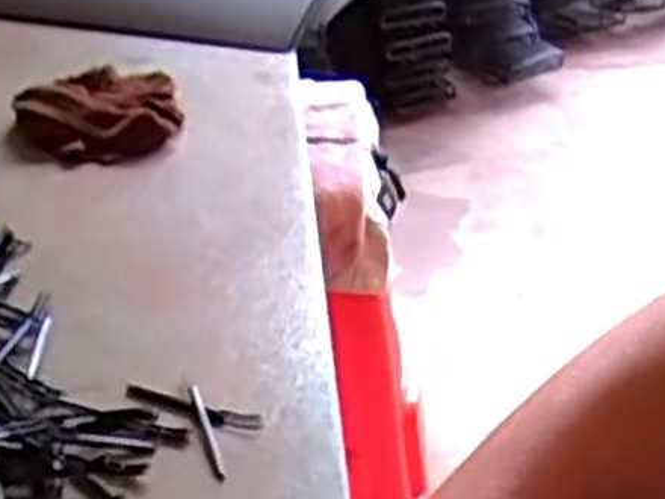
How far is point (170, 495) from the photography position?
2.004 ft

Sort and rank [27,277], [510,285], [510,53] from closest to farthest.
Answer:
[27,277], [510,285], [510,53]

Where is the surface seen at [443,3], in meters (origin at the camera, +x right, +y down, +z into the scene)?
(0.196, -0.433, 1.905)

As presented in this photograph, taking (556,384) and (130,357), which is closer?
(556,384)

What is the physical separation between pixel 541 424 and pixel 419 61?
1.69m

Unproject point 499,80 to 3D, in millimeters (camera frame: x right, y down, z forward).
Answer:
(317, -320, 2048)

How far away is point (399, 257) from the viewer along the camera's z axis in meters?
1.67

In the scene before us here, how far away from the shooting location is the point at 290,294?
0.77m

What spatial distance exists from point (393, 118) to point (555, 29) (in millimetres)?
409

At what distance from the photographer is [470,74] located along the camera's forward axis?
2015 mm

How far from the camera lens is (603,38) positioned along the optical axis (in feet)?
7.11

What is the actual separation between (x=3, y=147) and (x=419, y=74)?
114.0 centimetres

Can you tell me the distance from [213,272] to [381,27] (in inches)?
47.35

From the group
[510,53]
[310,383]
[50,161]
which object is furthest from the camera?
[510,53]

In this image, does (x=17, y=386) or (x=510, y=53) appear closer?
(x=17, y=386)

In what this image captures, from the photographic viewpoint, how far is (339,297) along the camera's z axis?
1.13 metres

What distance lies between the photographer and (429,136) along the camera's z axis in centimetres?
198.8

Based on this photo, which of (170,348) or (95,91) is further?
(95,91)

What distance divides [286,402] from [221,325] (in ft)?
0.30

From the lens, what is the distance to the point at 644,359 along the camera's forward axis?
1.104 ft

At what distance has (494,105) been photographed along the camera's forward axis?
6.754 feet

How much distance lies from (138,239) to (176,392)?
188 millimetres

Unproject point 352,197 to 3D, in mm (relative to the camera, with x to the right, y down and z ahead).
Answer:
(21, -52, 1089)
